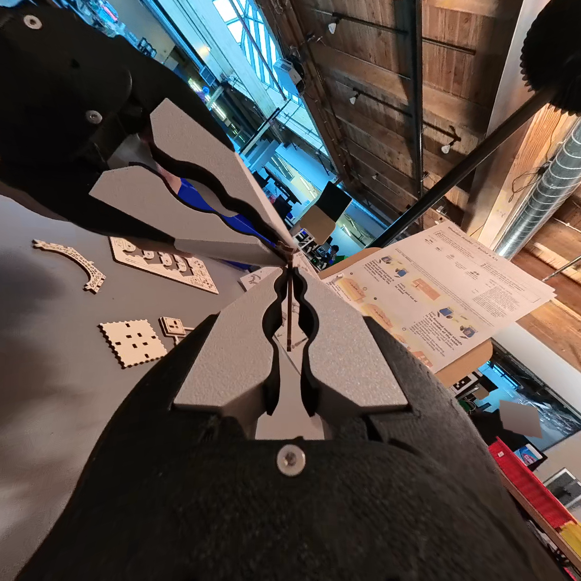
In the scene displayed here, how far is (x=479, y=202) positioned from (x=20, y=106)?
4353 millimetres

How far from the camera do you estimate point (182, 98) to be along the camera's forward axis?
12.6 centimetres

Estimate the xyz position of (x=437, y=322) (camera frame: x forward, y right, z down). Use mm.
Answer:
(485, 292, 63)

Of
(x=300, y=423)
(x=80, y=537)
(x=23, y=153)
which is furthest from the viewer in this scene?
(x=300, y=423)

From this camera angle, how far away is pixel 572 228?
3262 mm

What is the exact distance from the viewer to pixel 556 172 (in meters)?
1.965

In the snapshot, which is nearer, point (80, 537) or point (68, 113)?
point (80, 537)

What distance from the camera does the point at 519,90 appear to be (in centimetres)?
160.2

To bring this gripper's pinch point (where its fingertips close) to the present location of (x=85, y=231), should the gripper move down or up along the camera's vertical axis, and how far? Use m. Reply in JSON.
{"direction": "up", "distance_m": 0.054}

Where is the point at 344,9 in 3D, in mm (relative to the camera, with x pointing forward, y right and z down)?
(3457, 762, -3980)

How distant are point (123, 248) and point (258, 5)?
584.3 centimetres

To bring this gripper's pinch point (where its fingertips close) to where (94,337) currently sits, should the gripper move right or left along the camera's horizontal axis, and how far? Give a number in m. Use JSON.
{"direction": "left", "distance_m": 0.161}

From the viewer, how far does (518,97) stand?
1.653 metres

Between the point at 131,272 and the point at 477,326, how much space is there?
0.587m

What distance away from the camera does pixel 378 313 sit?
513 millimetres

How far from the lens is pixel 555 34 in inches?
30.16

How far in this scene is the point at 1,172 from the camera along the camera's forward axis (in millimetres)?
103

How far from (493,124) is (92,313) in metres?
2.594

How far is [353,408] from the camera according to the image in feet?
0.209

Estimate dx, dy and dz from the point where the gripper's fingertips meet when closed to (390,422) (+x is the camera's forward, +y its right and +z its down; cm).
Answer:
(-9.3, 2.5, 4.7)

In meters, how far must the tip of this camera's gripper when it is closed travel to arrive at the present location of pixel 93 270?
0.221

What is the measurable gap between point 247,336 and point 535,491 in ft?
6.466

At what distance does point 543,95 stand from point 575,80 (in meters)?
0.127

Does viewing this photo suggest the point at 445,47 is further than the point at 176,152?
Yes

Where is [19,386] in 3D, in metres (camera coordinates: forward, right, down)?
(0.145, -0.161, 0.057)

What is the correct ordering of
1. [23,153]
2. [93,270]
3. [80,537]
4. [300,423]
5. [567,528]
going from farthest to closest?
[567,528] > [300,423] > [93,270] > [23,153] > [80,537]
